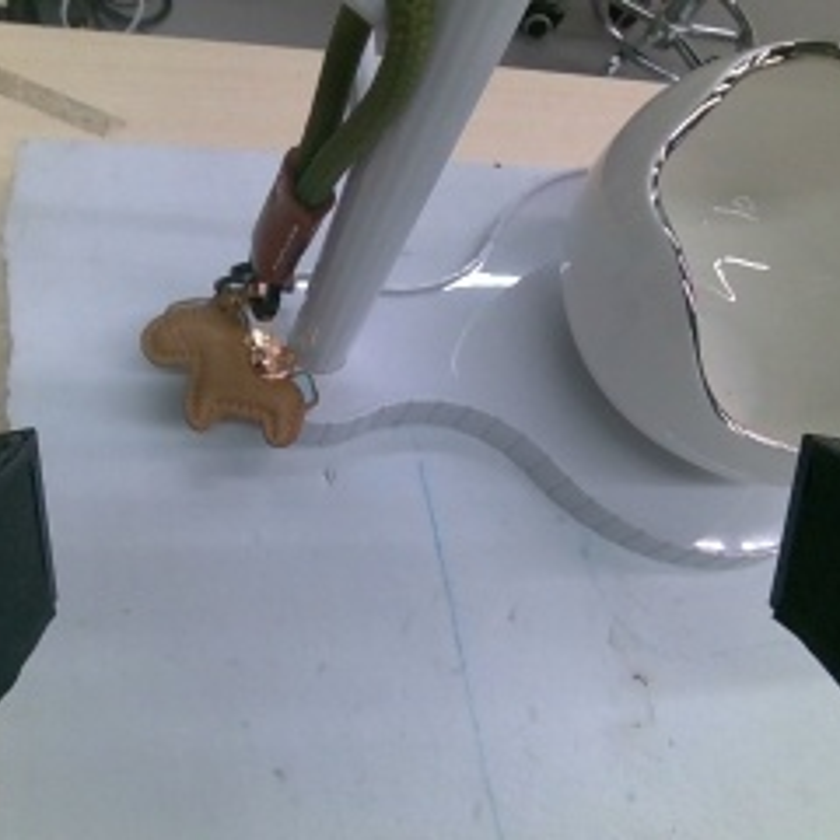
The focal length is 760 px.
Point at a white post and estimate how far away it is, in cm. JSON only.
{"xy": [390, 183], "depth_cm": 17.2}
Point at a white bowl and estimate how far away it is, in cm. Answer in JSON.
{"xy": [803, 250], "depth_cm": 27.2}
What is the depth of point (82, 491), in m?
0.228
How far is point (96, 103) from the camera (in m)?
0.313
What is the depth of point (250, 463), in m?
0.245
